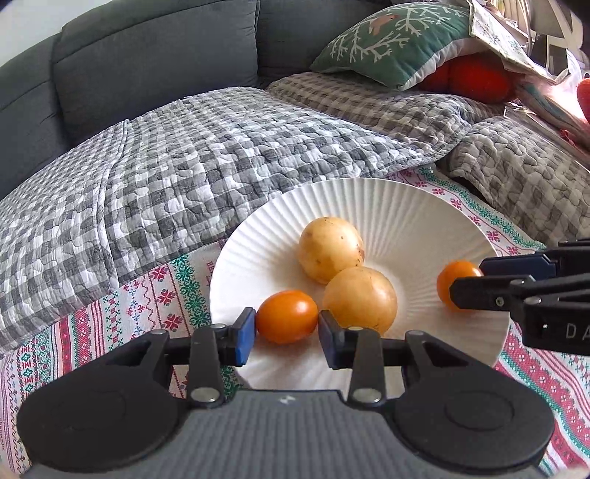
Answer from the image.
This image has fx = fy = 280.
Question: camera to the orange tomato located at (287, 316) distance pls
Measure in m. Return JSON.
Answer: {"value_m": 0.141}

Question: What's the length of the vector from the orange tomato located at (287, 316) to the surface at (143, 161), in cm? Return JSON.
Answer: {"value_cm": 28.4}

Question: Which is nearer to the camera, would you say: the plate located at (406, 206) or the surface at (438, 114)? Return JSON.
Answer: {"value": "plate located at (406, 206)"}

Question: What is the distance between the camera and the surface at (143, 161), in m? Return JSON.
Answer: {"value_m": 0.301}

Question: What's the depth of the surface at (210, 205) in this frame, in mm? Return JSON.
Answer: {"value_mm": 253}

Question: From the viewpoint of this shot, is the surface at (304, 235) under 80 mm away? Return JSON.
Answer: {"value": false}

